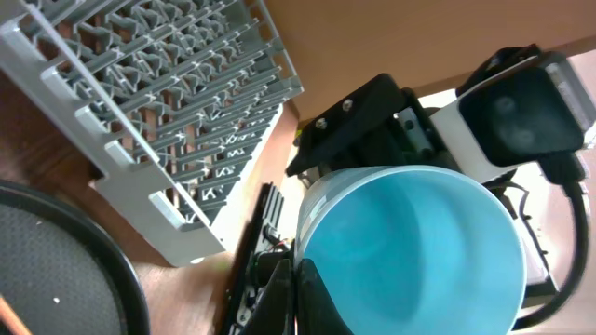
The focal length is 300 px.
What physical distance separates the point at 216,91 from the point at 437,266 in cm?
43.8

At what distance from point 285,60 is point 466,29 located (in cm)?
43.3

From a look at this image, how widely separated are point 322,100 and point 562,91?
792 mm

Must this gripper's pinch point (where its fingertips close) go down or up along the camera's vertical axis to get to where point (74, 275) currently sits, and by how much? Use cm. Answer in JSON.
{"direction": "down", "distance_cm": 7.6}

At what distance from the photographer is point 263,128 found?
58.0 centimetres

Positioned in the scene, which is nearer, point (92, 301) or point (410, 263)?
point (410, 263)

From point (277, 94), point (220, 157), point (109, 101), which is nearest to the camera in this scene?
point (109, 101)

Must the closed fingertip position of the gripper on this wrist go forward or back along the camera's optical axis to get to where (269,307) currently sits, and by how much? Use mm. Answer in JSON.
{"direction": "back", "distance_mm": 31}

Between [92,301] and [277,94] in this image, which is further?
[277,94]

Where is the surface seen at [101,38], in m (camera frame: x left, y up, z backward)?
(0.252, 0.166, -0.383)

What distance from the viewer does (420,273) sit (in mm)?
143

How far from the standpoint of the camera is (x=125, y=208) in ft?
1.165

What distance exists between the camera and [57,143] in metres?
0.320

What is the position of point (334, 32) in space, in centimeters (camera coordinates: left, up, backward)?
(-9.0, 34.3, -75.7)

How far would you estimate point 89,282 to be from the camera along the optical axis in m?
0.316

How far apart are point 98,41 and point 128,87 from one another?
6.4 centimetres

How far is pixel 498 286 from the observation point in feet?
0.391

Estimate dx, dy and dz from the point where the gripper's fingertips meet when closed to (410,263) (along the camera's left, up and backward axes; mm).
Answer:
(-55, -13, -51)

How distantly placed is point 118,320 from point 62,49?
0.282m

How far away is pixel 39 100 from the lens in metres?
0.283

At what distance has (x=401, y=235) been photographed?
0.149 meters

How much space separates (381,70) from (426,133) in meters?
0.687

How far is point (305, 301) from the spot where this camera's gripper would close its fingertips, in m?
0.029

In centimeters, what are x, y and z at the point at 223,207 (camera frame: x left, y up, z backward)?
(12.3, -6.4, -49.2)

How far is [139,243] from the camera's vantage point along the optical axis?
0.380 meters

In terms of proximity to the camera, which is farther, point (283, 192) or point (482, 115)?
point (283, 192)

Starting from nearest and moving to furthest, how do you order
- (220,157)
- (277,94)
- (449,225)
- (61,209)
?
(449,225) → (61,209) → (220,157) → (277,94)
